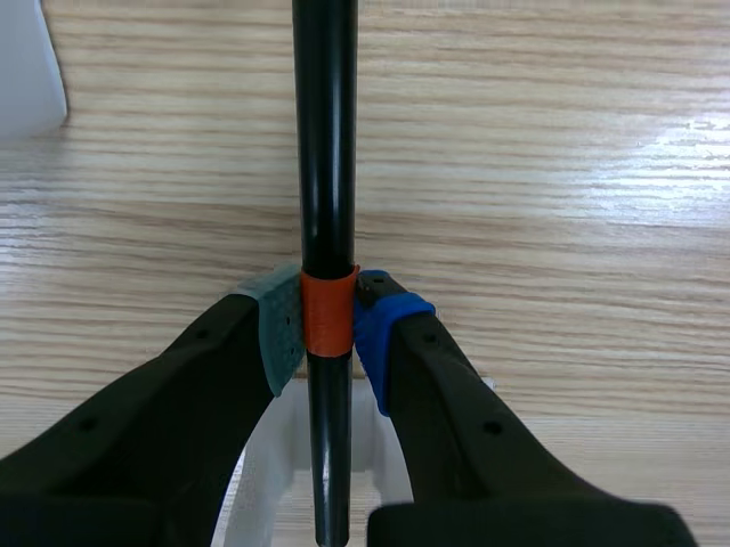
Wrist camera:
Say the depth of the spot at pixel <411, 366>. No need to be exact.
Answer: 3 in
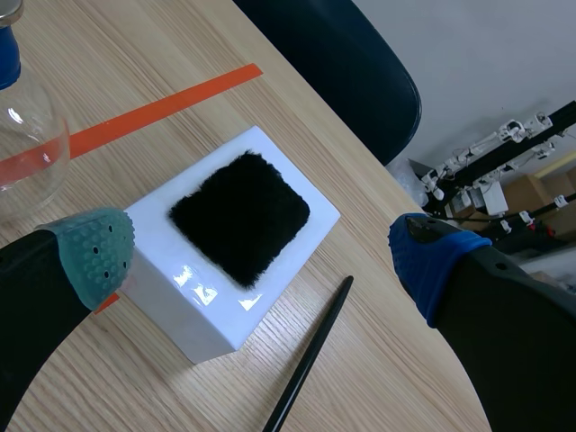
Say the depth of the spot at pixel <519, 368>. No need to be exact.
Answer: 3 in
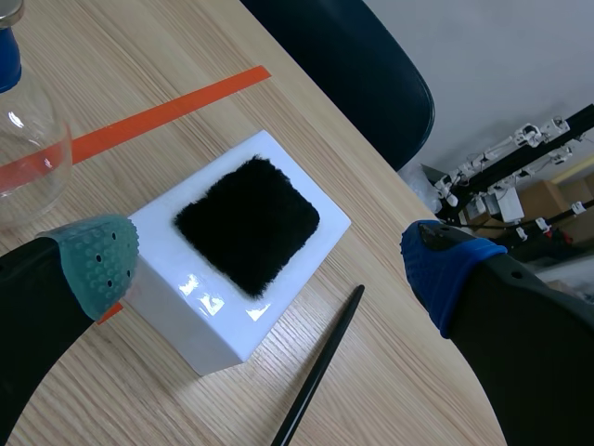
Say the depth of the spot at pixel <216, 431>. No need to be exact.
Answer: 10 in
